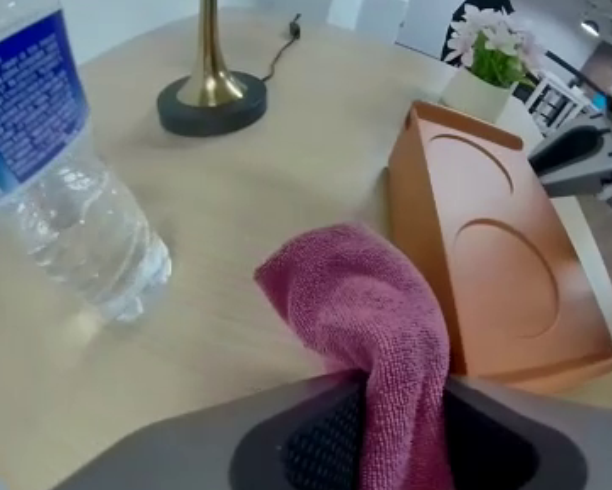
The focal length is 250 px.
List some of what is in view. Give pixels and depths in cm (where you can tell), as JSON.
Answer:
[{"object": "water bottle", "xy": [43, 161]}, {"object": "cloth", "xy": [365, 314], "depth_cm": 10.1}]

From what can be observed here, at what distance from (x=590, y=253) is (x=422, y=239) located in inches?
13.28

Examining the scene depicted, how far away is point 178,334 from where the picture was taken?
0.545 ft

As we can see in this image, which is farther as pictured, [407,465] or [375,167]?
[375,167]

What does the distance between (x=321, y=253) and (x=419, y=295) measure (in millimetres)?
48

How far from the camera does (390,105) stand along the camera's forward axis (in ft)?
1.183

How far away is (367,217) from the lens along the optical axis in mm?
227

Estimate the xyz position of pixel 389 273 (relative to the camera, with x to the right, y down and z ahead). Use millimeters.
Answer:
(36, 13, 108)

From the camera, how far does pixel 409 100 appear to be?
38.3 cm

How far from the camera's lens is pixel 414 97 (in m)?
0.395

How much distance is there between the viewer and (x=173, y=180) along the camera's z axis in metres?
0.241

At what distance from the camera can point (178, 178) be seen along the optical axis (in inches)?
9.55

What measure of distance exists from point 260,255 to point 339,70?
39.9 centimetres

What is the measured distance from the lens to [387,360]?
0.088 m

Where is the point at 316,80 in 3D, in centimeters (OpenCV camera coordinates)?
(0.2, -26.3, 38.1)

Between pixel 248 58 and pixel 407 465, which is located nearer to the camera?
pixel 407 465

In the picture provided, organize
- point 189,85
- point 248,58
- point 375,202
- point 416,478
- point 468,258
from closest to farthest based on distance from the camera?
point 416,478
point 468,258
point 375,202
point 189,85
point 248,58

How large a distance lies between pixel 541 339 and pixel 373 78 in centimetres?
48.6
